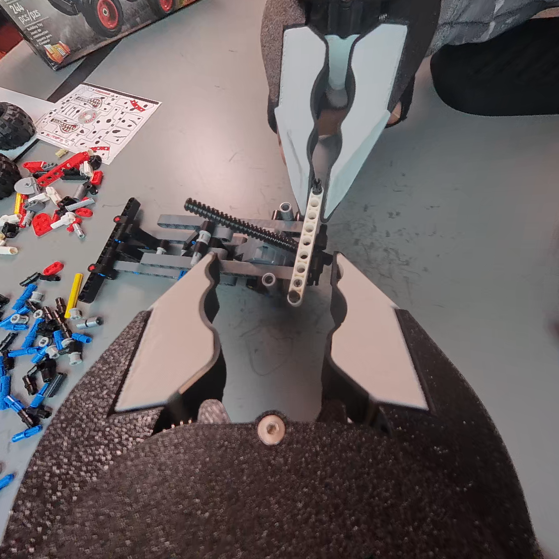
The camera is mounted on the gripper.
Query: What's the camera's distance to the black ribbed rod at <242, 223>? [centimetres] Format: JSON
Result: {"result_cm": 13.3}
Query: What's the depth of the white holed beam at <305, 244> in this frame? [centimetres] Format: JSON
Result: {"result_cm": 13.5}
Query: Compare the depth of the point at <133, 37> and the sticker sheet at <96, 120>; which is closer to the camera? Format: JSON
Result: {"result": "sticker sheet at <96, 120>"}
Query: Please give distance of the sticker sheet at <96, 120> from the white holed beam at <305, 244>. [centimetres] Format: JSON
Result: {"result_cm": 33.2}
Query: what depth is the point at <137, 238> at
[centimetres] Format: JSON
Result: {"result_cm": 18.8}
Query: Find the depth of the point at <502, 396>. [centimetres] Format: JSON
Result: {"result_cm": 15.0}
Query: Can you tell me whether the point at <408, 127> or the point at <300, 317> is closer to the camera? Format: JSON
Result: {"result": "point at <300, 317>"}
